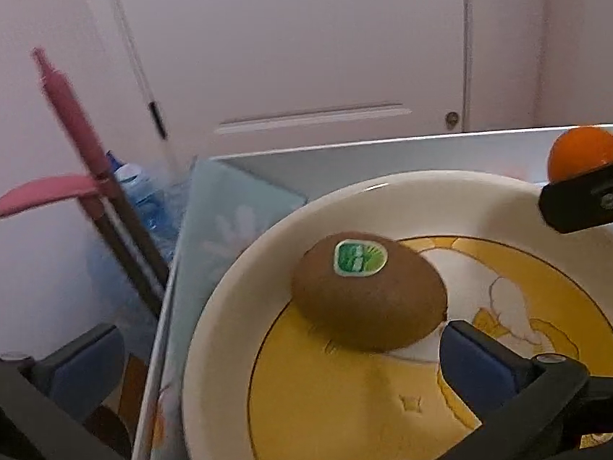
- To grasp the kiwi, what opening width is needed?
- Approx. 5.9 cm.
- Camera-to-kiwi range?
- Approx. 20.9 cm.
